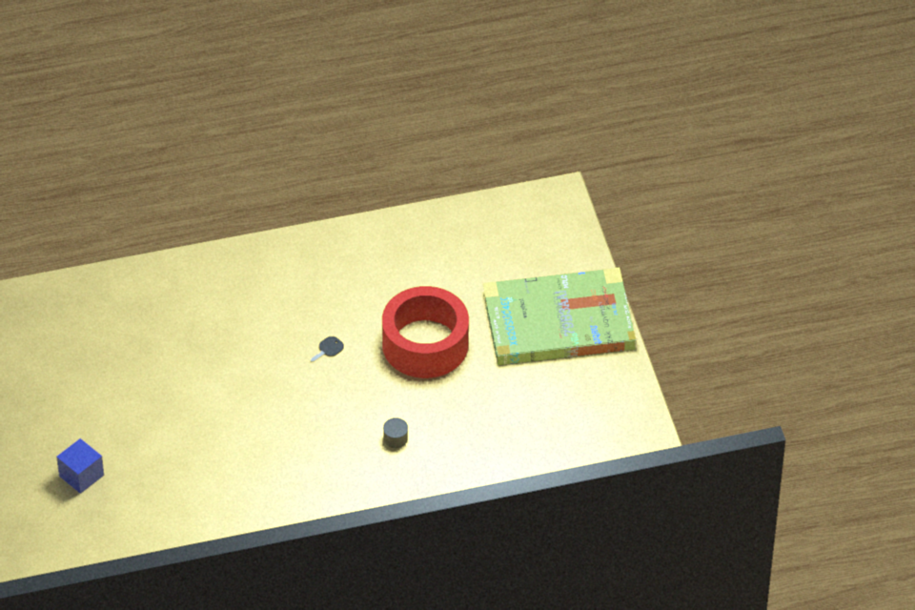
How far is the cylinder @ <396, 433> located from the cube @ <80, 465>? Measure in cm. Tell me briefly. Close to 37 centimetres.
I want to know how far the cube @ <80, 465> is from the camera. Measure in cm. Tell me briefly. I'd say 445 centimetres.
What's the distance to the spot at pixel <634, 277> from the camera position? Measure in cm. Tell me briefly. Close to 563 centimetres.
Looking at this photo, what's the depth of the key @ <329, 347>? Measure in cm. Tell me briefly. It's roughly 462 centimetres from the lens.
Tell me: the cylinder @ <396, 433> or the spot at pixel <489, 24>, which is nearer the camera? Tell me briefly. The cylinder @ <396, 433> sits closer.
